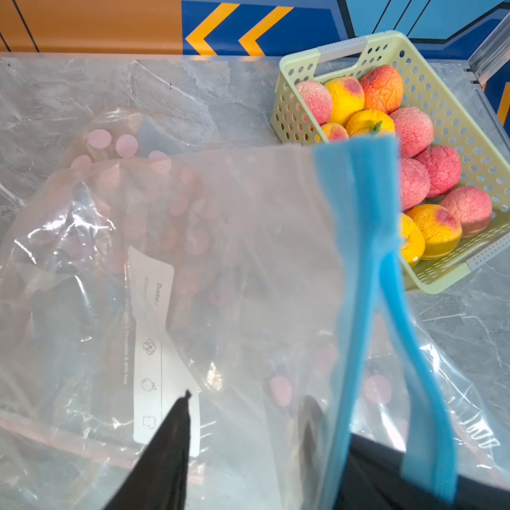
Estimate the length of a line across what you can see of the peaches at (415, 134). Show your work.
Real size ~ 6.0 cm
Edge pixels: (407, 107), (420, 152)
Apparent size = sqrt((420 - 407)**2 + (152 - 107)**2) = 47 px
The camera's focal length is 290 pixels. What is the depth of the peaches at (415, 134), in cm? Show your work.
Depth = focal length * real size / apparent size = 290 * 6.0 / 47 = 37.0 cm
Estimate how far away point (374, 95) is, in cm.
39.9
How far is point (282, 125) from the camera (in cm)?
38.7
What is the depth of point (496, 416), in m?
0.33
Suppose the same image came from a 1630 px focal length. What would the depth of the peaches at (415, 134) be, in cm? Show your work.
Depth = focal length * real size / apparent size = 1630 * 6.0 / 47 = 208.1 cm
